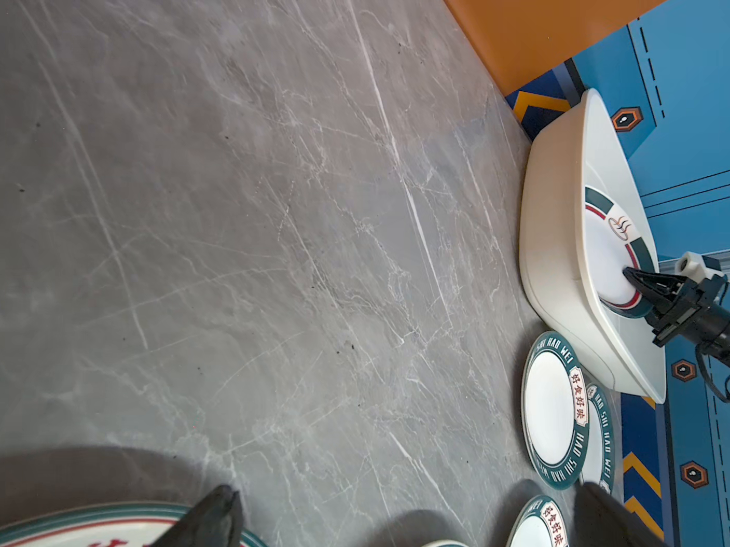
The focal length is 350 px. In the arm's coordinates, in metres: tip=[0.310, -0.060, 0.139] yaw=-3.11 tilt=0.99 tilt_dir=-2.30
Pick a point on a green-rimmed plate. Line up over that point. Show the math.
Green-rimmed plate: pixel (553, 387)
Going straight down, the gripper lands at: (224, 446)
Offset right in the image ≈ 0.420 m
Offset up in the image ≈ 0.018 m
Image right, in the arm's axes = (cos(yaw), sin(yaw)) = (cos(-3.11), sin(-3.11)) = (-1.000, -0.032)
Image up, in the arm's axes = (-sin(yaw), cos(yaw)) = (0.032, -1.000)
Move = offset right × image right + offset up × image up = 0.420 × (-1.000, -0.032) + 0.018 × (0.032, -1.000) = (-0.419, -0.031) m
Goal = tip + move = (0.310, -0.060) + (-0.419, -0.031) = (-0.109, -0.091) m
Length of the move = √((-0.419)² + (-0.031)²) = 0.420 m
Lined up already (within 0.02 m)? 0.420 ≥ 0.02, so no
